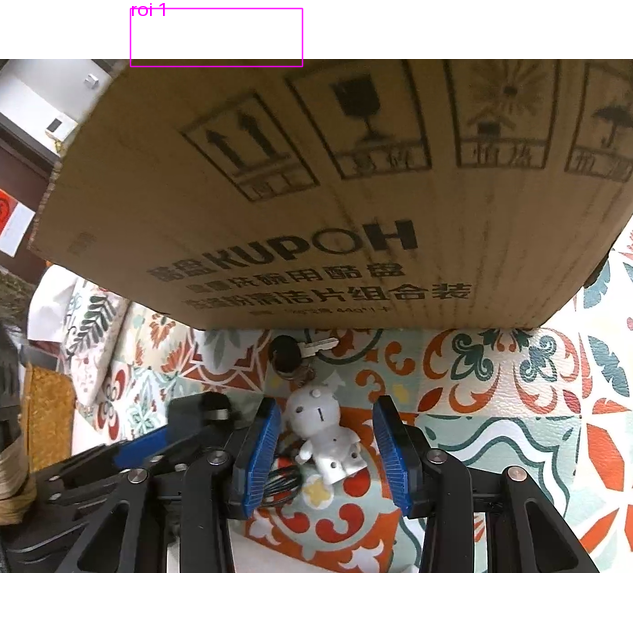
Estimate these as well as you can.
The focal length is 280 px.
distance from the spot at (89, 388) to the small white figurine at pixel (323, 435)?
282 millimeters.
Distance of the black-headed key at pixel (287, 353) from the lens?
159 millimeters.
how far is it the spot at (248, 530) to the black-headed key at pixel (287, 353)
117 millimeters.
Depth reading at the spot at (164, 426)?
158 millimeters.
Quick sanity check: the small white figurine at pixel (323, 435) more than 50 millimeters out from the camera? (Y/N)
Y.
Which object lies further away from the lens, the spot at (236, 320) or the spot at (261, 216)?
The spot at (236, 320).
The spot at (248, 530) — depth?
133 millimeters.
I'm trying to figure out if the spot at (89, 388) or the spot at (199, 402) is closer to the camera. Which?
The spot at (199, 402).
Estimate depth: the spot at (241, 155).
45 millimeters.
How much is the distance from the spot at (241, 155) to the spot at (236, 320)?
126 millimeters.
